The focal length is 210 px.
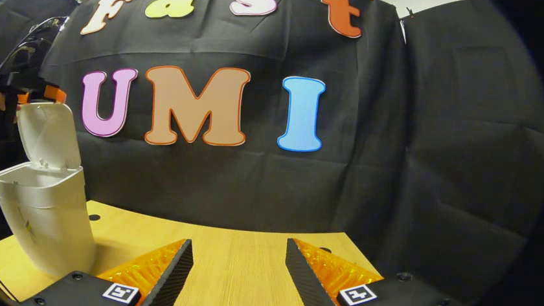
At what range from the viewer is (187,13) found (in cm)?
65.5

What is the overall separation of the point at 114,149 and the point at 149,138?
0.556 ft

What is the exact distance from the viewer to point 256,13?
697 mm

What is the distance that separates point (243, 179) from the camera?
72.6 centimetres

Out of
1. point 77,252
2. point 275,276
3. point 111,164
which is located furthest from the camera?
point 111,164

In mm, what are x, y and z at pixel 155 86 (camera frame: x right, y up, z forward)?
(-399, 278, 641)

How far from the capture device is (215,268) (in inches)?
18.56

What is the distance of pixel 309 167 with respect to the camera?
749 mm

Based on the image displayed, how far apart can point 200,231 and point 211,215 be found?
0.086 metres

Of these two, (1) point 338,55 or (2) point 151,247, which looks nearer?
(2) point 151,247

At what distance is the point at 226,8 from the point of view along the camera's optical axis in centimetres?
67.9

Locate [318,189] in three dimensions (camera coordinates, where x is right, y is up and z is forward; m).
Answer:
(0.173, -0.149, 0.762)

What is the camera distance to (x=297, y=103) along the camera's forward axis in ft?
2.375

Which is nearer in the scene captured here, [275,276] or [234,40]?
[275,276]

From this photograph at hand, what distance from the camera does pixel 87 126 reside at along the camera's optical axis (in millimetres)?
613

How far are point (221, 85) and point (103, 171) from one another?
604 mm

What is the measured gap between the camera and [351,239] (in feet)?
2.653

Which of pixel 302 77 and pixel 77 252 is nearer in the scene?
pixel 77 252

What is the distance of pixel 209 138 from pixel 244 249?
0.428 metres

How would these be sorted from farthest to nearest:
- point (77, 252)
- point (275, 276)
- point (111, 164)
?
point (111, 164)
point (275, 276)
point (77, 252)

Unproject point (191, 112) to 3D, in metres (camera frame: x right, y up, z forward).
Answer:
(-0.265, 0.158, 0.671)

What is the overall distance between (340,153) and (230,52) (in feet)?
1.854

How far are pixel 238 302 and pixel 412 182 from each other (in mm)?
808
